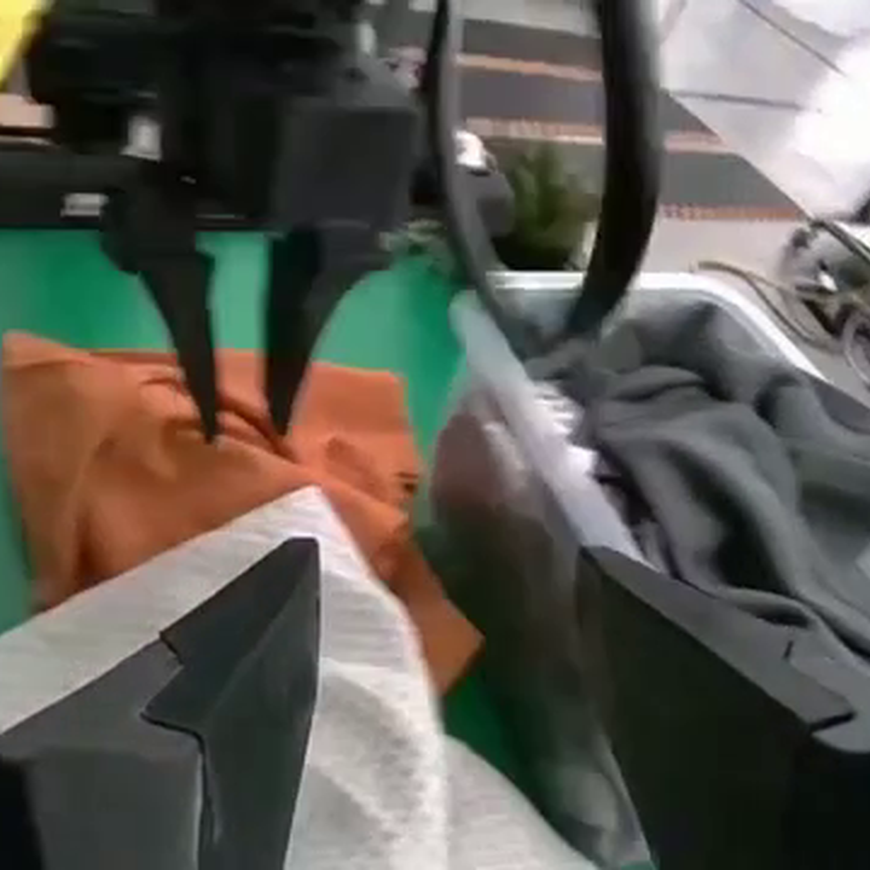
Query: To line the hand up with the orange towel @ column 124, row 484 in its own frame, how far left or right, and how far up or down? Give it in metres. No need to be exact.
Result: left: 0.12 / down: 0.08
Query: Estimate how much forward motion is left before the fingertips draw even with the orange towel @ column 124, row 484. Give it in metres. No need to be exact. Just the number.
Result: 0.22
